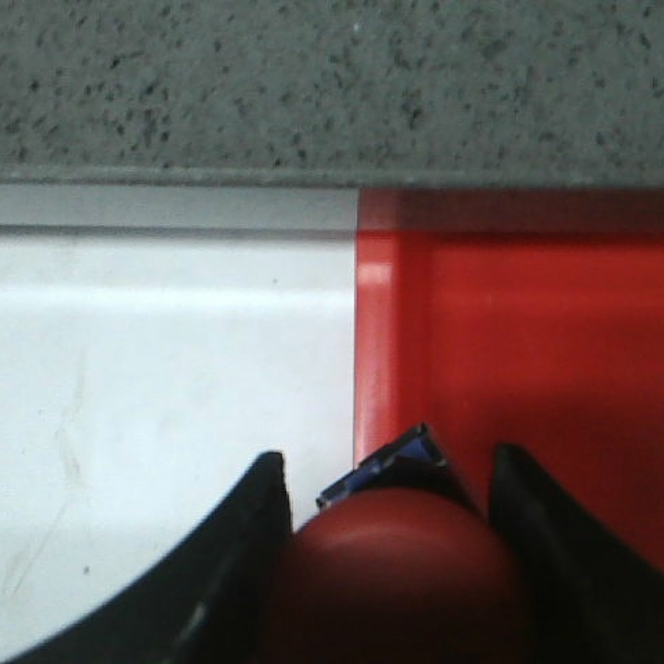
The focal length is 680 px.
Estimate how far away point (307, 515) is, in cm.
23.5
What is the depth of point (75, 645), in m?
0.064
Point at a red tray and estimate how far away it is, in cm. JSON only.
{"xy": [612, 375], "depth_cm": 23.1}
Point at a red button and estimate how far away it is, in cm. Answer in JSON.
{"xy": [400, 576], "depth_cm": 8.4}
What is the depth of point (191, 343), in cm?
24.4
